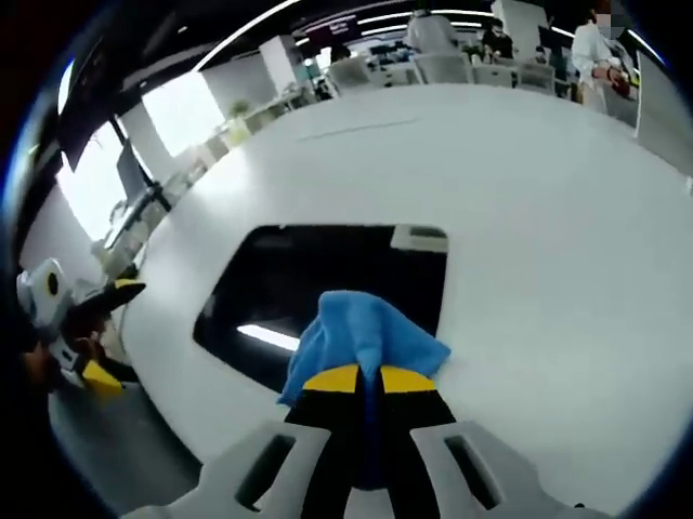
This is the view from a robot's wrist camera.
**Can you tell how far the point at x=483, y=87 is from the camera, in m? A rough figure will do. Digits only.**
0.60

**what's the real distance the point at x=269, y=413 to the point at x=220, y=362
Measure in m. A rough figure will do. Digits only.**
0.07

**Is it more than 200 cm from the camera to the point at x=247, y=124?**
yes

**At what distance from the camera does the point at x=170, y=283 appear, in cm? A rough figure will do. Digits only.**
27

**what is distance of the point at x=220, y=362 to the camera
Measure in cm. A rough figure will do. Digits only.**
16

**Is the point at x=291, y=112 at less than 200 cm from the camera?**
yes

